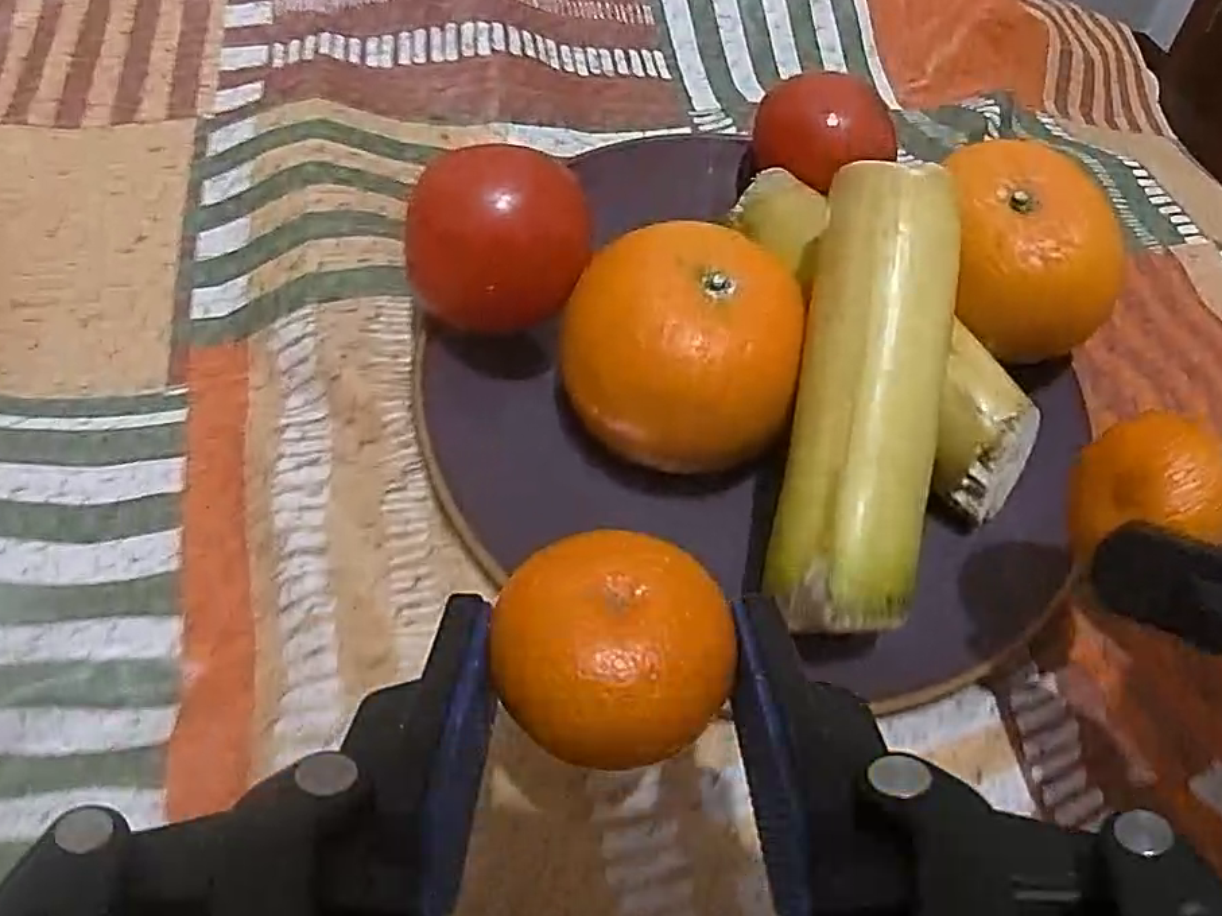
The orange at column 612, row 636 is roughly 3.2 cm across.
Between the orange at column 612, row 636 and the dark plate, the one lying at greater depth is the dark plate.
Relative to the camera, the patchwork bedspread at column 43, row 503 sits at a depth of 18.5 cm.
